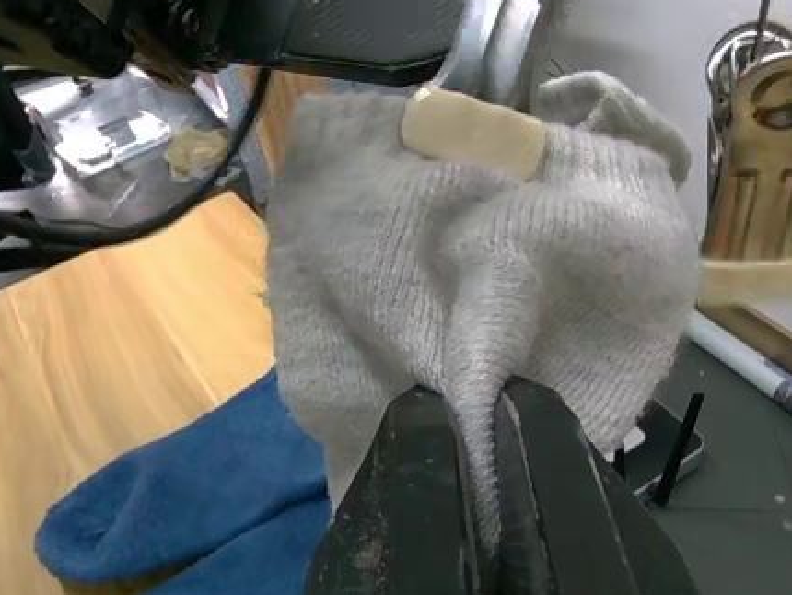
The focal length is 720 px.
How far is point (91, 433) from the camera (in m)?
0.397
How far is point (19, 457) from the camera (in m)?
0.390
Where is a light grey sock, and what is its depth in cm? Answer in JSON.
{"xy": [454, 279], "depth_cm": 9.9}
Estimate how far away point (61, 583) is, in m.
0.324
